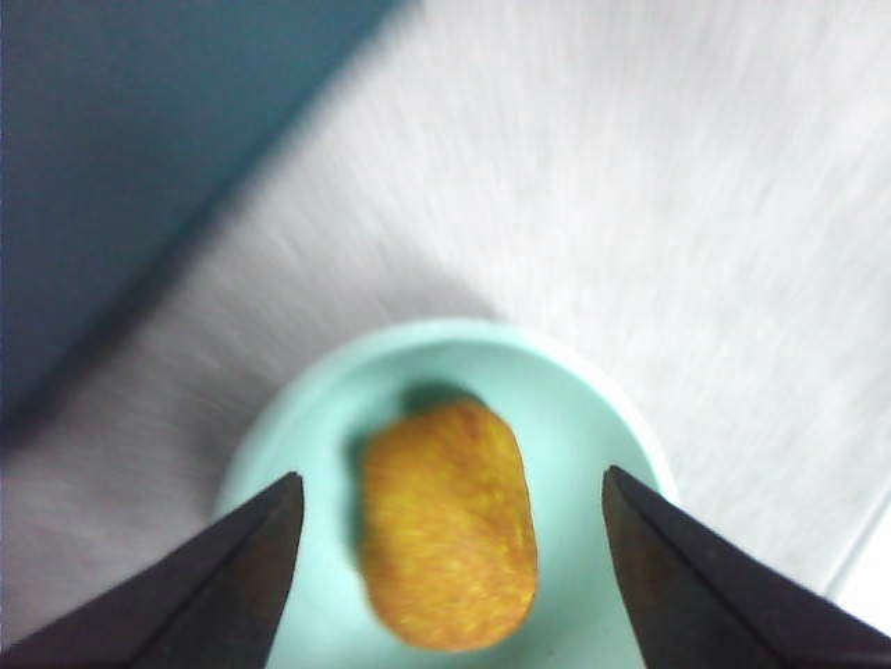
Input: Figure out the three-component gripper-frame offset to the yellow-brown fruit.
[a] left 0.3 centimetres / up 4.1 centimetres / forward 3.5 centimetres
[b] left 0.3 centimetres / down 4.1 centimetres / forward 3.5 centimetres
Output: b
